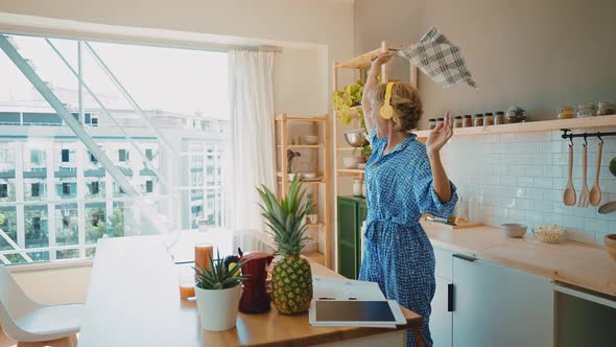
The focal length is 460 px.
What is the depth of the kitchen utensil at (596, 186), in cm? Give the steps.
Opposite edges: (602, 140), (593, 206)
Physical span ≈ 35.2 cm
Span in the image = √((602 − 593)² + (206 − 140)²) = 67 px
Depth = focal length × physical span ÷ span in the image = 460 × 35.2 ÷ 67 = 241.7 cm
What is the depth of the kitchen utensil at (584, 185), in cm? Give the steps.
Opposite edges: (586, 139), (582, 207)
Physical span ≈ 37.3 cm
Span in the image = √((586 − 582)² + (207 − 139)²) = 68 px
Depth = focal length × physical span ÷ span in the image = 460 × 37.3 ÷ 68 = 252.3 cm
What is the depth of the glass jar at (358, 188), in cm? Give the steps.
Opposite edges: (358, 178), (358, 197)
Physical span ≈ 17.8 cm
Span in the image = 197 − 178 = 19 px
Depth = focal length × physical span ÷ span in the image = 460 × 17.8 ÷ 19 = 430.9 cm
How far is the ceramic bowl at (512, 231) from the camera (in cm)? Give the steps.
Opposite edges: (501, 228), (527, 228)
Physical span ≈ 15.5 cm
Span in the image = 527 − 501 = 26 px
Depth = focal length × physical span ÷ span in the image = 460 × 15.5 ÷ 26 = 274.2 cm
